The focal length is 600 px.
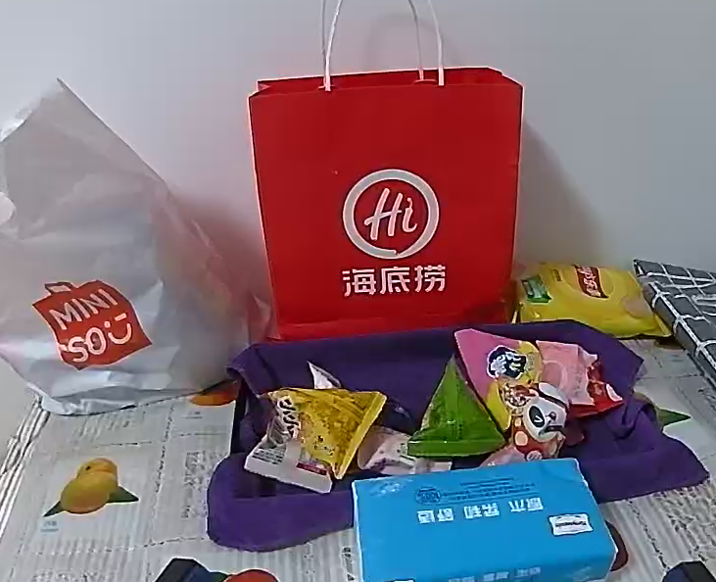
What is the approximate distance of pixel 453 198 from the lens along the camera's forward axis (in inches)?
20.53

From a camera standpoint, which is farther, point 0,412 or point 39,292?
point 0,412

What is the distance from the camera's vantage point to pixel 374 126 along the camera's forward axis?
0.491m

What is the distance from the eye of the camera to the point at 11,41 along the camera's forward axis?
530 mm

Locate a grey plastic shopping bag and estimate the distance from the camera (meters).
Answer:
[76, 271], 0.462 meters

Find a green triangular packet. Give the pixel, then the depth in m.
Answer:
[453, 413], 0.440 m

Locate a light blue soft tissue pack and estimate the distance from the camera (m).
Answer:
(483, 546), 0.316 m

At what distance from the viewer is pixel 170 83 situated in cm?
57.5

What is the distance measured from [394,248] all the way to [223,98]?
24.0 cm

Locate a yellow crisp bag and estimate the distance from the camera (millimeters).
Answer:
[586, 296], 610 millimeters

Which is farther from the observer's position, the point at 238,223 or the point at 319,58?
the point at 238,223

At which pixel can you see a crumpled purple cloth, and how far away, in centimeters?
[644,467], 39.9 centimeters

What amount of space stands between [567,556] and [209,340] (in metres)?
0.370

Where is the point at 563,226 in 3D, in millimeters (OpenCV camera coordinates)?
(238, -81, 679)

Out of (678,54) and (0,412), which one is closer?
(678,54)

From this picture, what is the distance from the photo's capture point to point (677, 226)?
2.259 ft

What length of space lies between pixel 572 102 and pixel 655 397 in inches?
13.10

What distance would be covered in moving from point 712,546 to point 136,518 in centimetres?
44.2

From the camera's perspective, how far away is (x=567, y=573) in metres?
0.312

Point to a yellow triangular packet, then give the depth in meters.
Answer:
(331, 418), 0.428 meters

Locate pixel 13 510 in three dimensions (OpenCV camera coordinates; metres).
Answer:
(-0.307, 0.172, 0.437)

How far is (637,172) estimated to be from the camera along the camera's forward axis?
65.6 centimetres

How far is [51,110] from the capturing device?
0.404 m
